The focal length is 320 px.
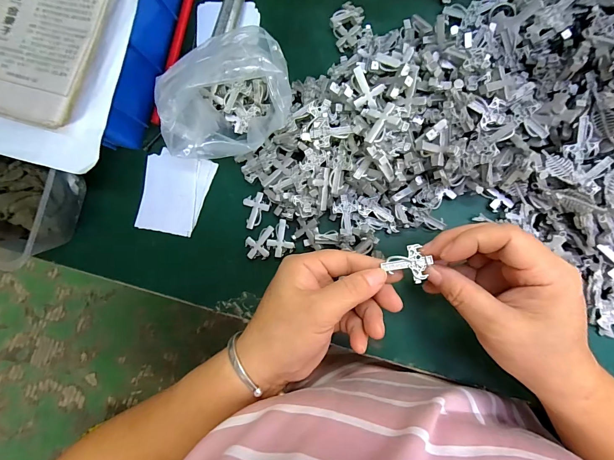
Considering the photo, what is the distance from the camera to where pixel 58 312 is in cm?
110.6

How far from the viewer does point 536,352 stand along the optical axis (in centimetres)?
18.7

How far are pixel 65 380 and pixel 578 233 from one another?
1.43 meters

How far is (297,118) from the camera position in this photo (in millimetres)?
273

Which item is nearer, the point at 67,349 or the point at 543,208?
the point at 543,208

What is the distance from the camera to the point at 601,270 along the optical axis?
255 millimetres

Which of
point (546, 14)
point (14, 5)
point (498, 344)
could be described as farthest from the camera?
point (546, 14)

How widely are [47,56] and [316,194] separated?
8.22 inches

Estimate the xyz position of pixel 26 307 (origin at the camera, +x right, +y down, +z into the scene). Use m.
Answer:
(-0.964, 0.267, 1.115)

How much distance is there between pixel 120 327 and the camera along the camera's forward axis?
3.514 ft

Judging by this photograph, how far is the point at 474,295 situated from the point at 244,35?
0.23 m

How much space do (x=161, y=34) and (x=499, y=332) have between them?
368 mm

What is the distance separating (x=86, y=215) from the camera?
320mm

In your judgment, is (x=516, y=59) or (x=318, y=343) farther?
(x=516, y=59)

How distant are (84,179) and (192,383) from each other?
23.0 centimetres

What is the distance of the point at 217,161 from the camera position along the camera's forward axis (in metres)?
0.31

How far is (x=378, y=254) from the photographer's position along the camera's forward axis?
0.915ft

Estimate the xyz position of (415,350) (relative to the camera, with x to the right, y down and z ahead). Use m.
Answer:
(0.094, 0.105, 0.282)

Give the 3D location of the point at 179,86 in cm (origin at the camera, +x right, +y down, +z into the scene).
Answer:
(-8.9, -10.1, 22.8)

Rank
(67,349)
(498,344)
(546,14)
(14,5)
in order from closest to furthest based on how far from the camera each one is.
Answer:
(498,344) < (14,5) < (546,14) < (67,349)

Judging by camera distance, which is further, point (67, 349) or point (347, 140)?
point (67, 349)

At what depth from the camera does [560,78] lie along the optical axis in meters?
0.26

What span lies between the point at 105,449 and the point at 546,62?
438 mm
